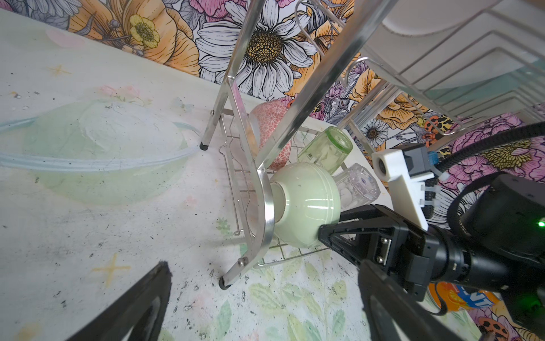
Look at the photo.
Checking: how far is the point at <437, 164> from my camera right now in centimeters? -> I'd say 21.8 centimetres.
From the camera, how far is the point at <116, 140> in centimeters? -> Somewhere near 29.8 centimetres.
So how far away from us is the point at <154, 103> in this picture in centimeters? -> Estimated at 38.2 centimetres.
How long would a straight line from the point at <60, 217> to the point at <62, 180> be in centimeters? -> It comes to 4.6 centimetres.
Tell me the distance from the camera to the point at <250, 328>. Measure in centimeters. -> I'd say 24.3 centimetres.
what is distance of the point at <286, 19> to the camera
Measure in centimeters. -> 49.7 centimetres, roughly.
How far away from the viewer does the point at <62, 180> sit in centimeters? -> I'd estimate 23.3 centimetres.
